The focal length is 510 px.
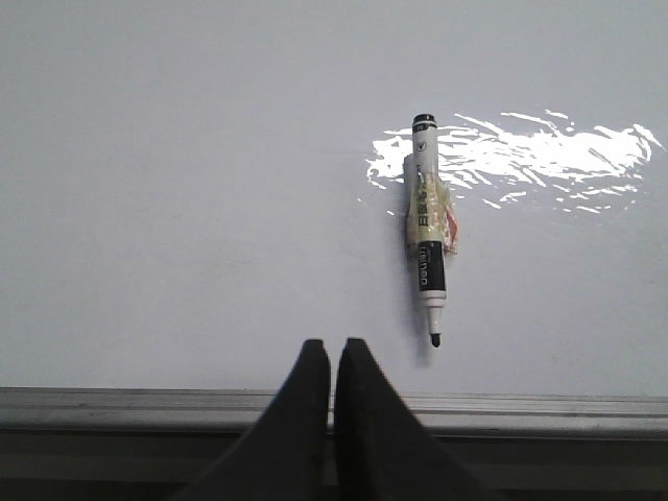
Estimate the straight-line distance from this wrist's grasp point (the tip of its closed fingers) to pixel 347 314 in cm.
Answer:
18.0

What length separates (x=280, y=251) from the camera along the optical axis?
0.309 metres

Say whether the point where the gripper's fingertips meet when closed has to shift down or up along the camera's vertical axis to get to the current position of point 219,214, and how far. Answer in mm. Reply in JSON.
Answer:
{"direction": "up", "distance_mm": 42}

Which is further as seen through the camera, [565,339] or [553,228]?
[553,228]

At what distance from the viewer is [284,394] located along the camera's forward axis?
0.088 meters

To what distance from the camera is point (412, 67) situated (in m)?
0.356

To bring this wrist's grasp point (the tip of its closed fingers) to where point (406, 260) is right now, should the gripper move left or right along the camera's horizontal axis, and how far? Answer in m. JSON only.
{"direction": "right", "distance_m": 0.043}

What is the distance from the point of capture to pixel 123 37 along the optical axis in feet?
1.186

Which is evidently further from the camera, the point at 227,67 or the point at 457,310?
the point at 227,67

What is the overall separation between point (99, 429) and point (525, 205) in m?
0.273

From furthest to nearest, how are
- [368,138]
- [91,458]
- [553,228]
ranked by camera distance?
1. [368,138]
2. [553,228]
3. [91,458]

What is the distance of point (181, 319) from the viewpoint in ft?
0.964

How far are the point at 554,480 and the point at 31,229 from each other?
334mm

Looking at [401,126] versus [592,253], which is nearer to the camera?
[592,253]

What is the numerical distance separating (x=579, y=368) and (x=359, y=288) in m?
0.129

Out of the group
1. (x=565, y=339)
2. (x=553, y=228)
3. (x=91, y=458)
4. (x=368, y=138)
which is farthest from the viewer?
(x=368, y=138)

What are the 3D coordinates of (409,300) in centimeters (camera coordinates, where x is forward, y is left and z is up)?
(29.9, -4.4, -4.1)

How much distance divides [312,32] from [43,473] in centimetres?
31.3

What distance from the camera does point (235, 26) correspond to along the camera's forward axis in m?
0.366

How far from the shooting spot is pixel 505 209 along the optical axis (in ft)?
1.048

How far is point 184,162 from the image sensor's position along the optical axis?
32.9 cm

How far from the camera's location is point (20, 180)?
32.3 centimetres

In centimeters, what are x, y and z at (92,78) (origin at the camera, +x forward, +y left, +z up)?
(34.9, 16.3, 10.1)

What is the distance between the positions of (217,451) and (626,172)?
295 mm

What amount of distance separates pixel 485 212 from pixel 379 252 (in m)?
0.071

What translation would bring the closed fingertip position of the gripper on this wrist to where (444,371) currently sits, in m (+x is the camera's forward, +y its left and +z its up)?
(0.169, -0.061, -0.045)

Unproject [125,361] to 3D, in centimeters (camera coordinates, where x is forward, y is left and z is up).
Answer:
(28.6, 11.5, -7.3)
